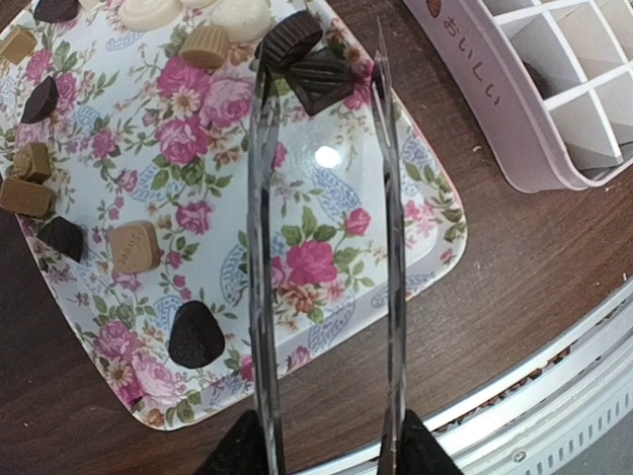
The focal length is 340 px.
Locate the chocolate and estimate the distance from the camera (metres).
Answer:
[136,246], 0.158 metres

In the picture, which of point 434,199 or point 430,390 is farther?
point 430,390

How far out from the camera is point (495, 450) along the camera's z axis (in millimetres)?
185

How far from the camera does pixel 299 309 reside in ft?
0.56

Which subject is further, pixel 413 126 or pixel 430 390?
pixel 430 390

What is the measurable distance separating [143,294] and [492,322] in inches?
7.94

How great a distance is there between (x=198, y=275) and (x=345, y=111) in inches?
4.45

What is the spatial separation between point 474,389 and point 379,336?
0.08 m

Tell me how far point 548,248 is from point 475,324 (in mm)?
68

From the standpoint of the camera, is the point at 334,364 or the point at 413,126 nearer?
the point at 413,126

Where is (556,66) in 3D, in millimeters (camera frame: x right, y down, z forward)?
(124, -90, 132)

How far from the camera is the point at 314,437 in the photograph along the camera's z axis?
184 millimetres

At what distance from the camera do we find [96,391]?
180mm

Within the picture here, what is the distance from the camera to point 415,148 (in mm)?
155

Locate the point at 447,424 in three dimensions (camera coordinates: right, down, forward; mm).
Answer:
(84, 121, 186)

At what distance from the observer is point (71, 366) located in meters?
0.18

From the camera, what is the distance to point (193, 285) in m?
0.17

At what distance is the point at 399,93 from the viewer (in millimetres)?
171
